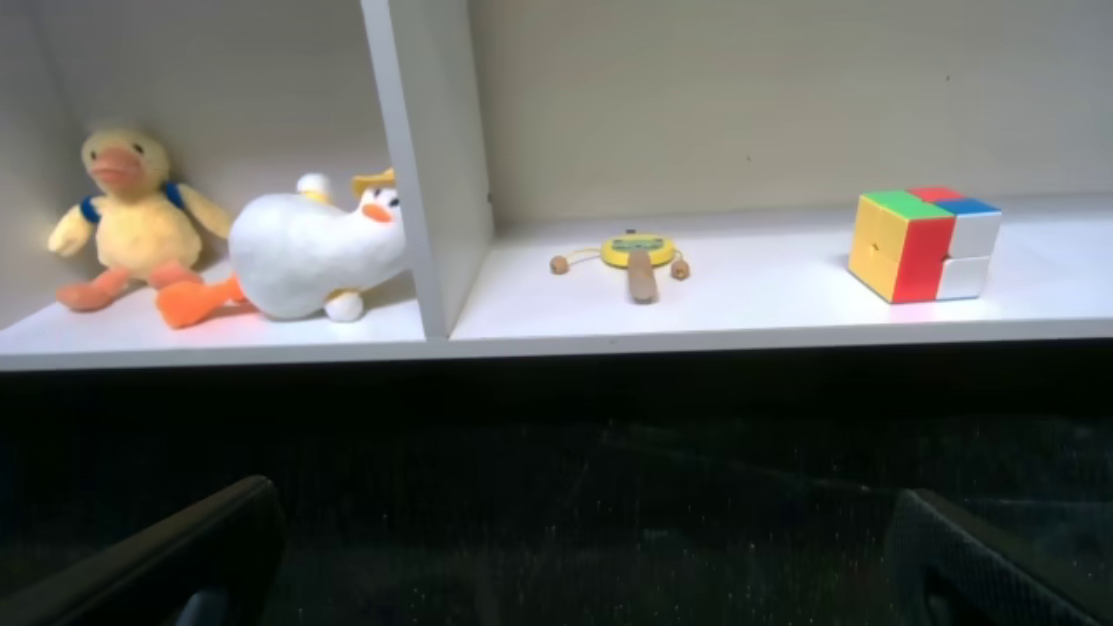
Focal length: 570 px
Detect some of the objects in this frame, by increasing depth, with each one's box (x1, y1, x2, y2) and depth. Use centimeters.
- colorful puzzle cube: [850, 188, 1002, 303]; 30.2 cm
- white duck plush toy: [157, 170, 405, 329]; 32.6 cm
- yellow rattle drum: [550, 231, 690, 304]; 38.5 cm
- yellow duck plush toy: [47, 130, 231, 311]; 40.8 cm

